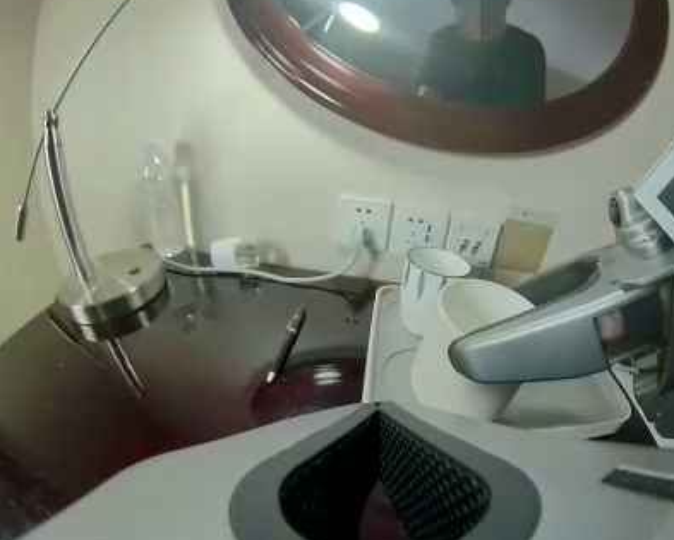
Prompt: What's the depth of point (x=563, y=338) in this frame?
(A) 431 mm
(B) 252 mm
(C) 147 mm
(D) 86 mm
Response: (D)

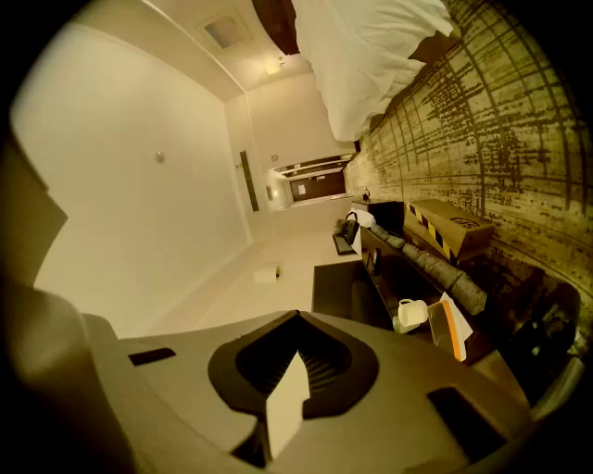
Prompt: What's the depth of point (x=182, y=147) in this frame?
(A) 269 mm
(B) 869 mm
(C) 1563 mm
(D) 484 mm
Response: (C)

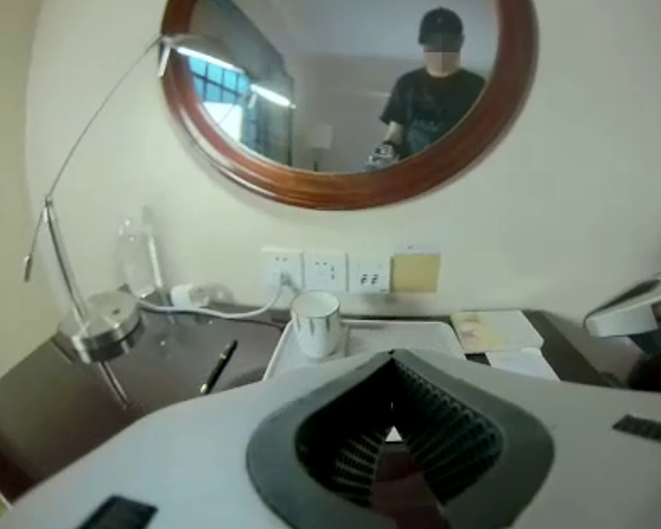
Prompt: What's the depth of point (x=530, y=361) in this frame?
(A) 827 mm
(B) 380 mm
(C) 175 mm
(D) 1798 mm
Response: (B)

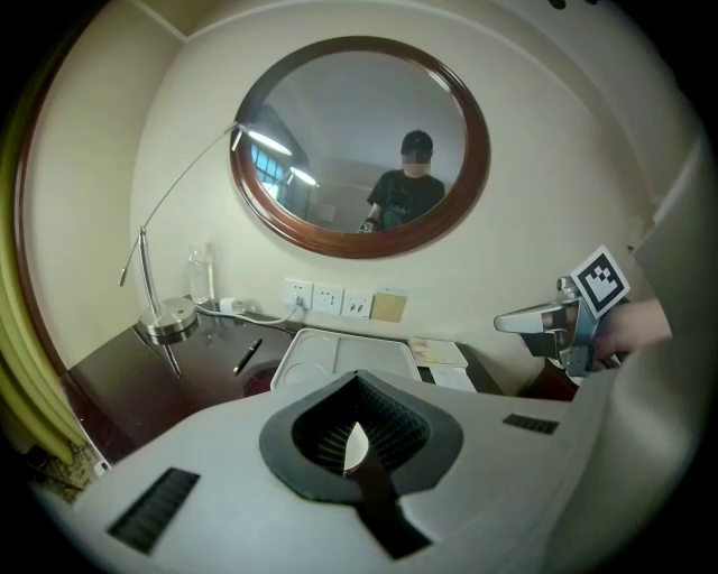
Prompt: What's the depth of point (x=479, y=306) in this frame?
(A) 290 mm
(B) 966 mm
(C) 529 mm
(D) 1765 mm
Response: (C)

